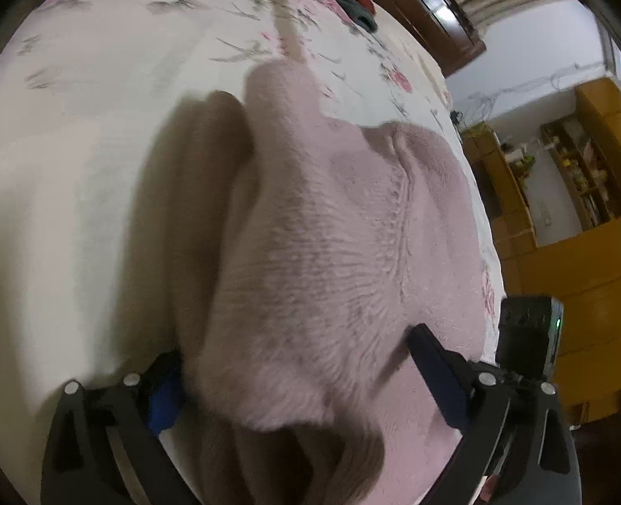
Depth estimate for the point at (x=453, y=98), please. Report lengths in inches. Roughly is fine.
61
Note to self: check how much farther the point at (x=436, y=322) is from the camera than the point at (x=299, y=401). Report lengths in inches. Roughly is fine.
2
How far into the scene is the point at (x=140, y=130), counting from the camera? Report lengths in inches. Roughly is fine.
4
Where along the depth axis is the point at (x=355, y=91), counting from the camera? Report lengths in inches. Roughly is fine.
11
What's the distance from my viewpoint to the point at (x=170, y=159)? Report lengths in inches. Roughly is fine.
4
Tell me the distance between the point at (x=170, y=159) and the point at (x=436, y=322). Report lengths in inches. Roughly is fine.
6
